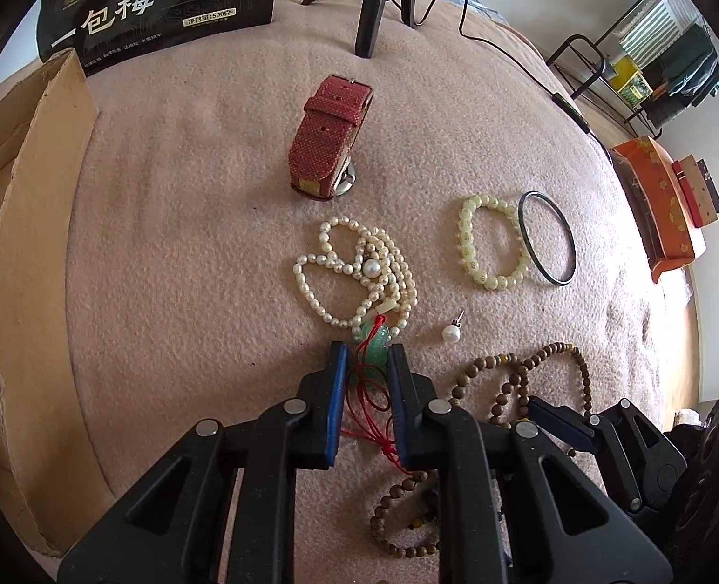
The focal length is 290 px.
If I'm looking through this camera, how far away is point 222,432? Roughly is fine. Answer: 7 centimetres.
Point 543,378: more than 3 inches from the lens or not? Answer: Yes.
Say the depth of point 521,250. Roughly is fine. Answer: 16 centimetres.
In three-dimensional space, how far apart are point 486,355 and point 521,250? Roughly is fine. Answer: 7 centimetres.
